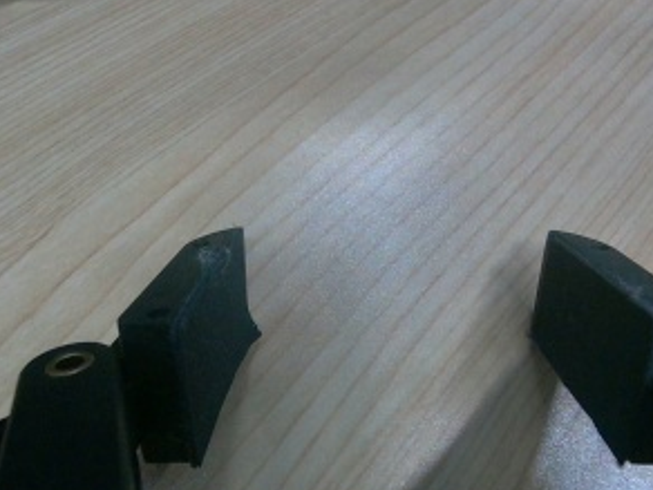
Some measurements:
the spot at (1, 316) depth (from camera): 112 millimeters
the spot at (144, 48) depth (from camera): 152 millimeters
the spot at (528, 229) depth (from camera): 116 millimeters
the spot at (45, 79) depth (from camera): 148 millimeters
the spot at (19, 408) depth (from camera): 58 millimeters
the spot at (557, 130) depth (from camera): 130 millimeters
